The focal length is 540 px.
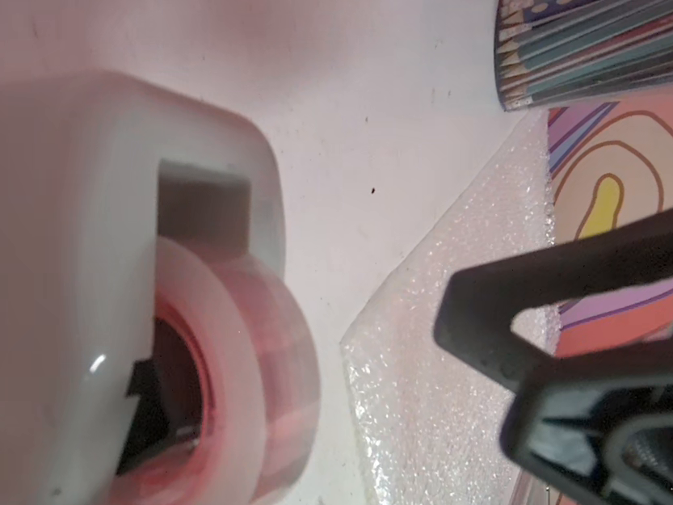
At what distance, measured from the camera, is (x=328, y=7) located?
0.20 m

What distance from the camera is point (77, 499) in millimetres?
70

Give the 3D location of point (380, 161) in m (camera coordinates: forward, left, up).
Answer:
(0.254, -0.016, 0.036)

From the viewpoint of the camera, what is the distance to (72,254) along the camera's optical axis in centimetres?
6.6

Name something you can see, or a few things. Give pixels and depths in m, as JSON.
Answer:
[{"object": "tape roll", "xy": [220, 406], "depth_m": 0.076}]

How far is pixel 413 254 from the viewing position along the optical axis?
296 millimetres

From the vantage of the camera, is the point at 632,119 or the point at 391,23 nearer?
the point at 391,23

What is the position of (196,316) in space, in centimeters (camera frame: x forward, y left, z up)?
(7.7, 2.1, -0.9)

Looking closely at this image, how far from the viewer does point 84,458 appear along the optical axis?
0.07 meters

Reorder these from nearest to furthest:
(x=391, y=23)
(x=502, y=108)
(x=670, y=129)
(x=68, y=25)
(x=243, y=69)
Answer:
(x=68, y=25) → (x=243, y=69) → (x=391, y=23) → (x=502, y=108) → (x=670, y=129)

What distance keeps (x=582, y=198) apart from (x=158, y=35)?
0.58m

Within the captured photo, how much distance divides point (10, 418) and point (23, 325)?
0.01m

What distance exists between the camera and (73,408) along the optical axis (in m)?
0.07

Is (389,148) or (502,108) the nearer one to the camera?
(389,148)

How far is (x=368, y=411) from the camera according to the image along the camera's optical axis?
25.7 centimetres

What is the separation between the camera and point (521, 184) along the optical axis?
1.585 ft

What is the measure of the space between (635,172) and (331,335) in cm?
48.3
